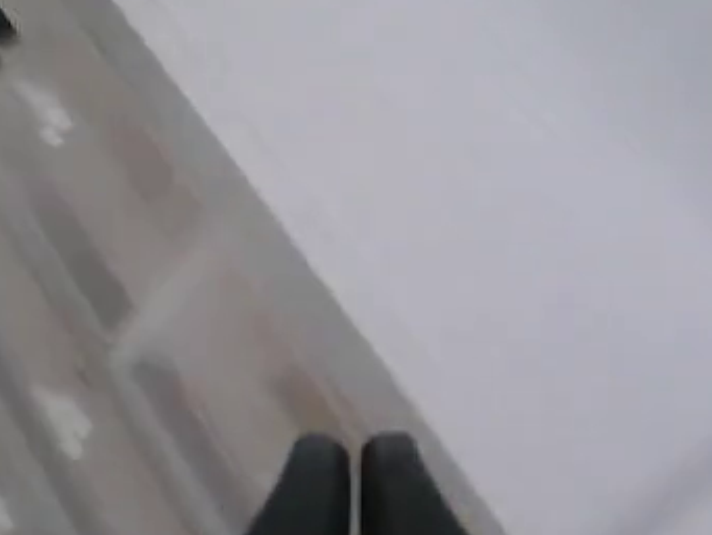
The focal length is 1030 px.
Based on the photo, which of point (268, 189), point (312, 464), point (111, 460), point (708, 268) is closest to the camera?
point (312, 464)

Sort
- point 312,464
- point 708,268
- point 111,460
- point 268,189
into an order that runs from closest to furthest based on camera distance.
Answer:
point 312,464 → point 268,189 → point 111,460 → point 708,268

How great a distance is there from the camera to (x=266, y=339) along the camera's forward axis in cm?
31.5

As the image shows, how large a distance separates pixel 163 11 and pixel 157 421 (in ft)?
0.458

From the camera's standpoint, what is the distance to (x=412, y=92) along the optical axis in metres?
0.428

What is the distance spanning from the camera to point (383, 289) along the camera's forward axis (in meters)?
0.315

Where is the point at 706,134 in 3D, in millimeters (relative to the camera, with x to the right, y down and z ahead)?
(161, -61, 471)

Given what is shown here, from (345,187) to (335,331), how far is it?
7.0 cm

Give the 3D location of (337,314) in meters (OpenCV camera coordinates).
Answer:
(-0.005, 0.013, 0.292)

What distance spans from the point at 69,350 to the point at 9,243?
0.049 m

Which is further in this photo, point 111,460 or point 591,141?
point 591,141

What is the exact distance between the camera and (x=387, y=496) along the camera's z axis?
0.099 m

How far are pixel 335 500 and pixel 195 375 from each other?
0.248 m

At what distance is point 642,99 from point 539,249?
0.430 feet

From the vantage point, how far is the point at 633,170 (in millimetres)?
492

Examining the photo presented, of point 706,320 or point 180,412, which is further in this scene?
point 706,320

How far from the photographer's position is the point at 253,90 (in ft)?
1.159

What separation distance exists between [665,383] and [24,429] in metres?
0.243

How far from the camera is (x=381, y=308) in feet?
1.005

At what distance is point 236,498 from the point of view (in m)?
0.343

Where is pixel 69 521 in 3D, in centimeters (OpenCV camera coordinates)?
(-10.7, 9.5, 39.1)

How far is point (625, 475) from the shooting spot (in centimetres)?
32.6

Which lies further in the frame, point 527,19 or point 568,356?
point 527,19
